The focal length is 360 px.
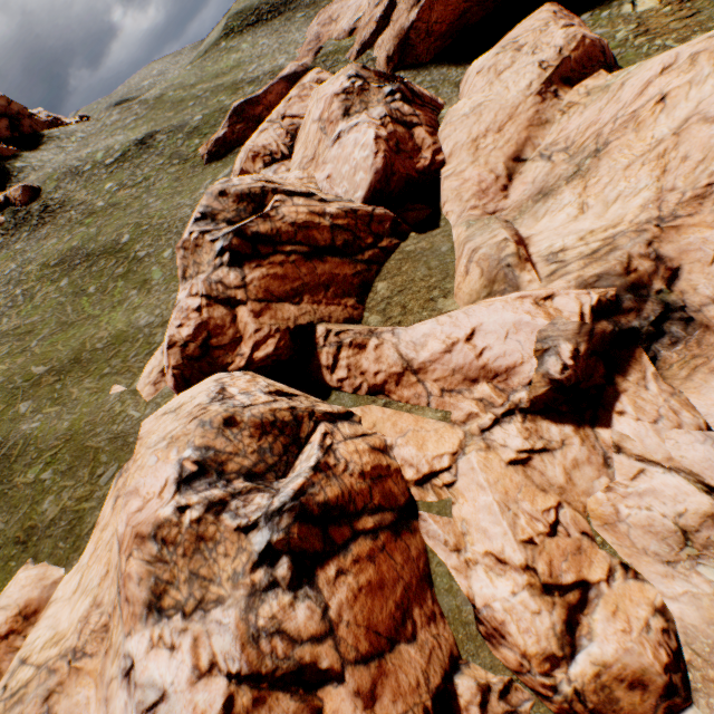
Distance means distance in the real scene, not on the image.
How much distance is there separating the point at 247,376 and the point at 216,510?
26.1 feet

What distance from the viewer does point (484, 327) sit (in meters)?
16.1

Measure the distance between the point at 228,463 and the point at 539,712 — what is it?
12299 millimetres

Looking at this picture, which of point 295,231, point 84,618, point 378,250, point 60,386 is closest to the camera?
point 84,618

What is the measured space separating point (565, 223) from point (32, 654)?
1187 inches

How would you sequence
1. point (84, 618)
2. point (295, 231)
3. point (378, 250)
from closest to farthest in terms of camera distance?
point (84, 618), point (295, 231), point (378, 250)

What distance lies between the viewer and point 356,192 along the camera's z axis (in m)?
25.0

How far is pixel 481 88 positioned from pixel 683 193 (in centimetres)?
1855

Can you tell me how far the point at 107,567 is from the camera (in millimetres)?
14172

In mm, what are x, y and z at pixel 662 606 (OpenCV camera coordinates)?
(9228, 7541, 10797)

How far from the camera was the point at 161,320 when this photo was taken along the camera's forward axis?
26859mm

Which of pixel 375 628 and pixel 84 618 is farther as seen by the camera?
pixel 84 618

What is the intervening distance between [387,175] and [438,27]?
23.5 metres

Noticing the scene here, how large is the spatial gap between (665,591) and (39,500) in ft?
95.2

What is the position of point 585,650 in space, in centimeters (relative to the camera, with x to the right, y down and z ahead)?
(655, 844, 1025)

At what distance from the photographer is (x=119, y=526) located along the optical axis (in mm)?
13117

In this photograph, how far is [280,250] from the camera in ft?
67.9

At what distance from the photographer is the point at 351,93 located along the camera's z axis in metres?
26.8

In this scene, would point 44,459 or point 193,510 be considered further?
point 44,459

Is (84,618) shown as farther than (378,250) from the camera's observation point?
No

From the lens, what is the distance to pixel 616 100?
18.7 m

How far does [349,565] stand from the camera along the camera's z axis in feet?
37.4

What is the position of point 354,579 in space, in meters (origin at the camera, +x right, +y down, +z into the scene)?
(-0.09, 6.96, 11.17)
